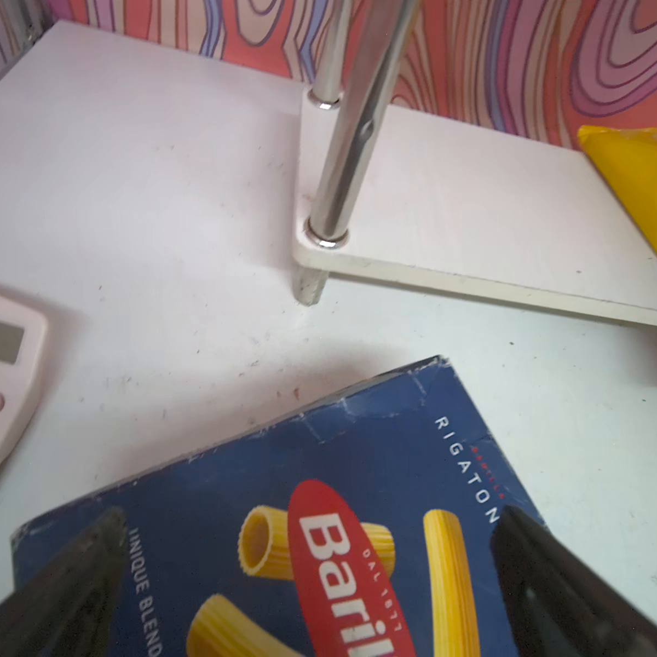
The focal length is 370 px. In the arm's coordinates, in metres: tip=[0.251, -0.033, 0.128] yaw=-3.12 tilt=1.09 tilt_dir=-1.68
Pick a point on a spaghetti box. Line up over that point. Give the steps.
Spaghetti box: at (310, 539)
Going straight down, the gripper lands at: (271, 554)
Error right in the picture ≈ 0.015 m
Error up in the picture ≈ 0.005 m
Picture right, in the arm's axes = (cos(yaw), sin(yaw)) = (cos(-3.12), sin(-3.12)) = (-1.000, -0.022)
Picture up, in the arm's axes = (-sin(yaw), cos(yaw)) = (0.022, -1.000)
Move = error right · picture right + error up · picture up = 0.015 · (-1.000, -0.022) + 0.005 · (0.022, -1.000) = (-0.015, -0.005) m
Goal = tip + move = (0.251, -0.033) + (-0.015, -0.005) = (0.236, -0.038) m
Length of the move = √((-0.015)² + (-0.005)²) = 0.016 m
Already lined up (within 0.02 m)? 0.016 < 0.02, so yes
